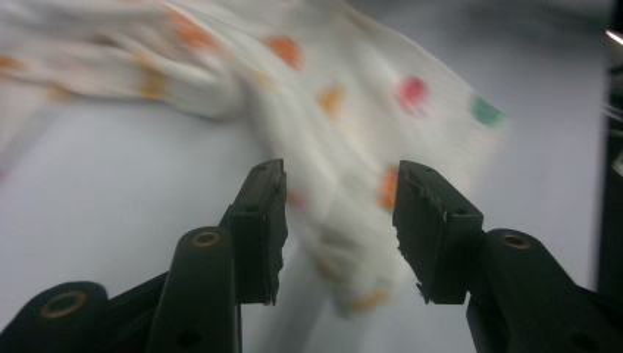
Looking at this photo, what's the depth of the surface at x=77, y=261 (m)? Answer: 0.138
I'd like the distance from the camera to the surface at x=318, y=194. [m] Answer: 0.115
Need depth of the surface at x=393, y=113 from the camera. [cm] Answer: 14.4
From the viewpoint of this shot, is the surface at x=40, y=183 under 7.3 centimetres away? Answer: No
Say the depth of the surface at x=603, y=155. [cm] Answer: 18.9
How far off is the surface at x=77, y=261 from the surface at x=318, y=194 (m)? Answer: 0.112
